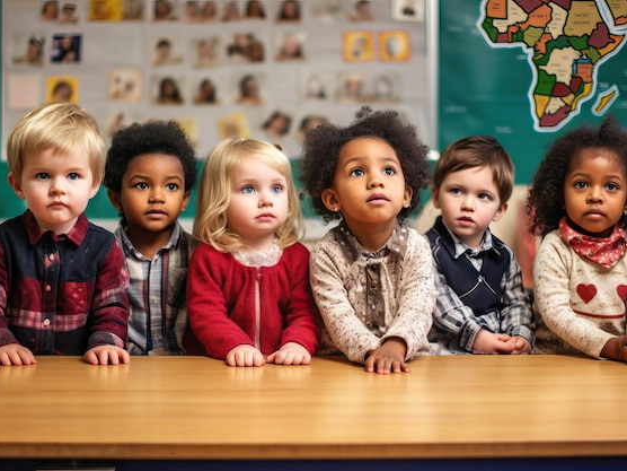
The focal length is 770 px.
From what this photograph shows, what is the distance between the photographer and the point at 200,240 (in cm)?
182

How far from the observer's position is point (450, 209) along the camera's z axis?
2.02 metres

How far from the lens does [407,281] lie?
172 cm

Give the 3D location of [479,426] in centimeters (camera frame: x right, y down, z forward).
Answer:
(24, 27, 110)

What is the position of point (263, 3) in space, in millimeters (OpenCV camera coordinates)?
(-233, -1074, 3586)

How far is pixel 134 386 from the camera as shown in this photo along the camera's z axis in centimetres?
133

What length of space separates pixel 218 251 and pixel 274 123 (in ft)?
6.37

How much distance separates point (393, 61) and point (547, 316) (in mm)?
2089

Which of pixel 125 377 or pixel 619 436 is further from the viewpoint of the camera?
pixel 125 377

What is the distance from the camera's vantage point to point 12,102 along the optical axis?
3.59 metres

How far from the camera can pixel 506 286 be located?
201cm

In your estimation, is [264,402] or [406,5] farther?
[406,5]

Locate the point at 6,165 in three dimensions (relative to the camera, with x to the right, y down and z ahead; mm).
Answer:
(-1427, -325, 3586)

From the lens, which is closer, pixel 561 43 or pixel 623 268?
pixel 623 268

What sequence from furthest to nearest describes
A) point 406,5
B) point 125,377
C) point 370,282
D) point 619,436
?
1. point 406,5
2. point 370,282
3. point 125,377
4. point 619,436

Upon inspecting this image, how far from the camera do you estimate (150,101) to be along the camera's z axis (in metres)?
3.64

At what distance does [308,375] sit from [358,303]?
0.32 metres

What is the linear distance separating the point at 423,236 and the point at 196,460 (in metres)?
1.00

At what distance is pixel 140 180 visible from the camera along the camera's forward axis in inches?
74.5

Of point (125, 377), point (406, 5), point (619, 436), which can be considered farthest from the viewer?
point (406, 5)

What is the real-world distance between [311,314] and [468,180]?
575 mm

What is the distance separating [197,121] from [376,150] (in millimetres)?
2097

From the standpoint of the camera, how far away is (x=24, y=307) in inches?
66.0
